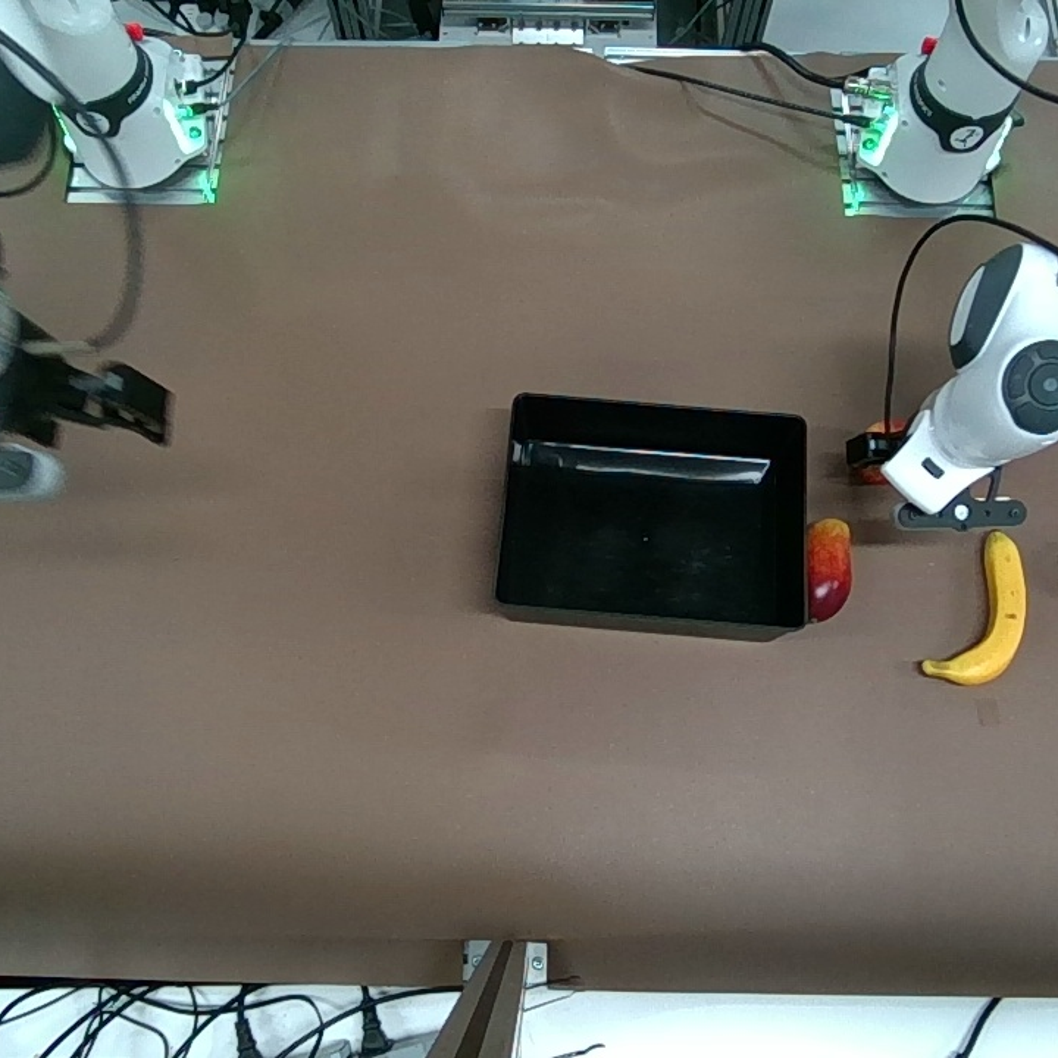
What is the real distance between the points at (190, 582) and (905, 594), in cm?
81.3
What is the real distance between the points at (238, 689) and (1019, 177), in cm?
117.4
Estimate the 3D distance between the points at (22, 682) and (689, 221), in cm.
97.6
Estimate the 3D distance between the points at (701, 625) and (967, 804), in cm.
33.1
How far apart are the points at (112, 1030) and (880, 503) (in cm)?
99.3
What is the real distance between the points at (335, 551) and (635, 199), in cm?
60.5
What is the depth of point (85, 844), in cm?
99.9
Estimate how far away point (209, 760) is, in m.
1.03
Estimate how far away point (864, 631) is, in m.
1.07
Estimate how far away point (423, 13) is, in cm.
233.0
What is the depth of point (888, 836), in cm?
100.1
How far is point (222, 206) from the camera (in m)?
1.25
